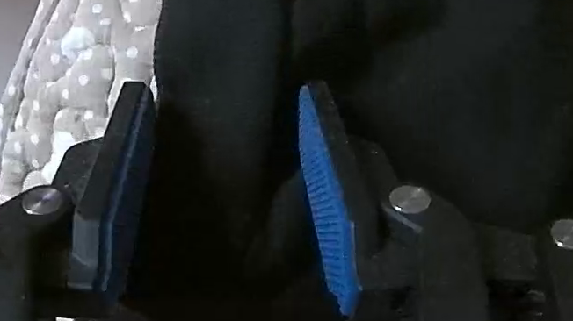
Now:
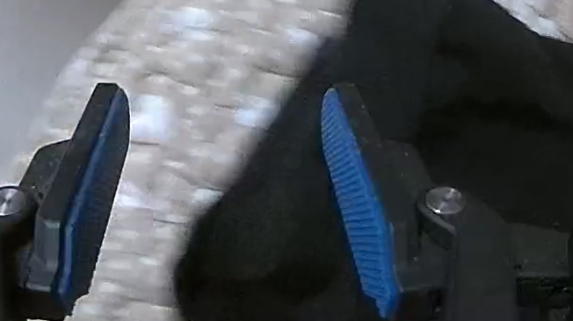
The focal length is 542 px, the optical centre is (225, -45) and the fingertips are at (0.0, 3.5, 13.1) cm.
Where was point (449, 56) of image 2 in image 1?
out of view
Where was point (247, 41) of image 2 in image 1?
[130, 43]
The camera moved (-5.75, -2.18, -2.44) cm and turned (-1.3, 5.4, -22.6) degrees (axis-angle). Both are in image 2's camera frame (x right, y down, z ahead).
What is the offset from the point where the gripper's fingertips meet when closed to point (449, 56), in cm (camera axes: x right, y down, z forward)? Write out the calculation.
Match in image 1: out of view, so can't triangulate
Depth ~ 15.2 cm
Right of the camera ~ 6.8 cm
Down from the camera ~ 3.1 cm
From the fingertips = (right, down, depth) - fingertips = (6.8, 3.1, 15.2) - (0.0, 3.5, 13.1) = (6.8, -0.4, 2.1) cm
Between the fingers? no
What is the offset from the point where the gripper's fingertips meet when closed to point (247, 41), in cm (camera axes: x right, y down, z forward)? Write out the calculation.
Match in image 1: (130, 43)
Lens distortion: small
With the camera's turn undone = (130, 43) rotated by (1.3, -5.4, 22.6) degrees = (53, -22)
Shift in x = 53 - 247 = -194 px
Pixels from centre = 53 - 225 = -172 px
Depth = (focal length * move right - pixels from centre * move ahead) / shift = (542 * (-5.75) - (-172) * (-2.44)) / (-194) = (-3116.5 - 419.68) / (-194) = -3536.18 / (-194) = 18.2 cm
Right of the camera = (x - centre x) * depth / focal length = (247 - 225) * 18.2 / 542 = 0.7 cm
Down from the camera = (y - centre y) * depth / focal length = (41 - (-45)) * 18.2 / 542 = 2.9 cm
From the fingertips = (right, down, depth) - fingertips = (0.7, 2.9, 18.2) - (0.0, 3.5, 13.1) = (0.7, -0.6, 5.1) cm
Between the fingers? no
